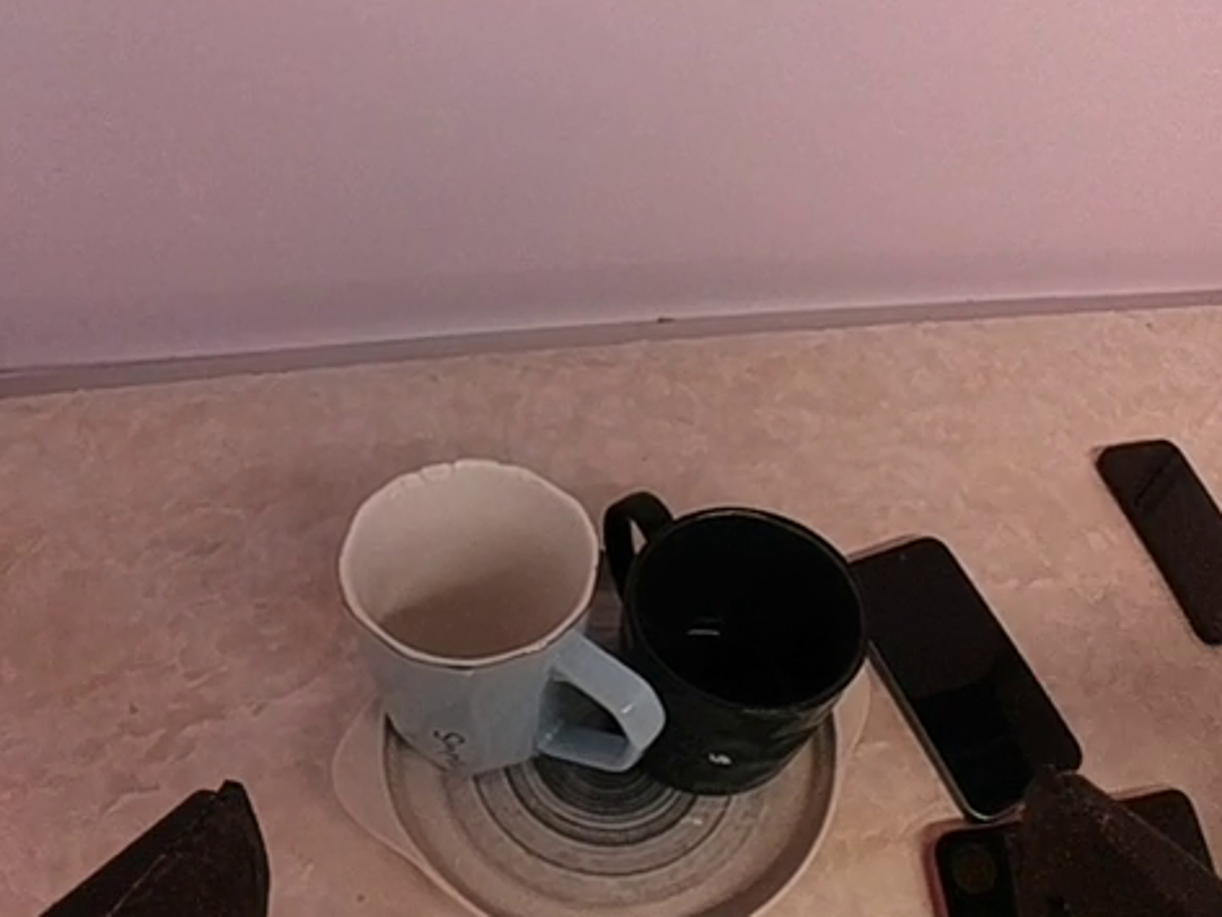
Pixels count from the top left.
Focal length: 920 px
(1) If you're looking at the black mug at (739, 599) in the image and want to look at the light blue mug at (469, 560) next, which way do you shift your gaze, left or right?
[a] left
[b] right
Solution: a
(2) Which horizontal direction in the image must a gripper holding the black mug at (739, 599) go to deliver it to the light blue mug at (469, 560), right or left?
[a] left
[b] right
Solution: a
